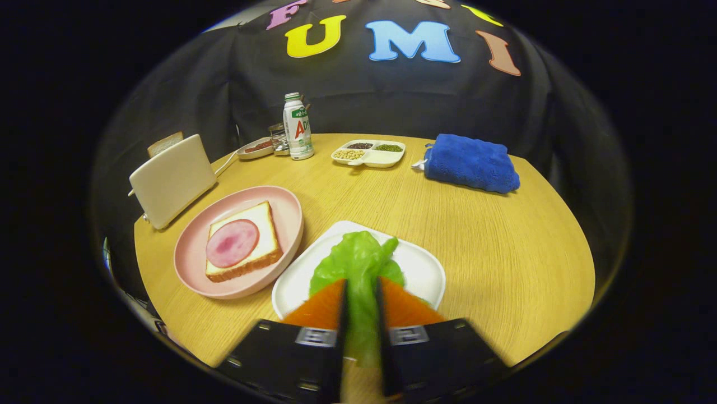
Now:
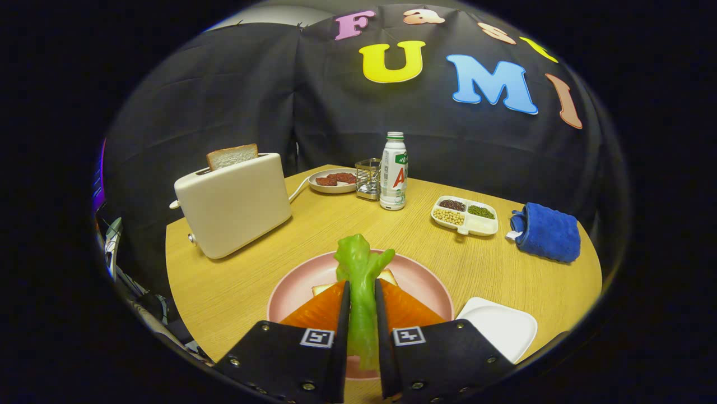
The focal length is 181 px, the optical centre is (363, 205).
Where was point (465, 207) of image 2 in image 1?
[372, 146]
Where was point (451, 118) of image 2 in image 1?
[368, 75]
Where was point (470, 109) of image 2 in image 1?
[388, 65]
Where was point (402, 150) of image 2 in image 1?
[298, 106]
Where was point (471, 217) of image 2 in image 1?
[373, 153]
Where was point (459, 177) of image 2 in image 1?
[380, 127]
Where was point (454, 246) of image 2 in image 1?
[346, 178]
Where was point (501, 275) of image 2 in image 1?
[395, 201]
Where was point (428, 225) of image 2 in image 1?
[329, 165]
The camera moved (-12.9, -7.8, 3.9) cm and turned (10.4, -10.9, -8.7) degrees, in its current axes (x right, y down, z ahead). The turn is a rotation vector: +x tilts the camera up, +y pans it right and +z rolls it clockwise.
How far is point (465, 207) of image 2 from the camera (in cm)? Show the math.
Match in image 1: (372, 146)
Lens distortion: too large to triangulate
Depth by eye ≈ 38.7 cm
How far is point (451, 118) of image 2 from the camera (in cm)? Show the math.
Match in image 1: (368, 75)
Lens distortion: too large to triangulate
Depth by eye ≈ 51.7 cm
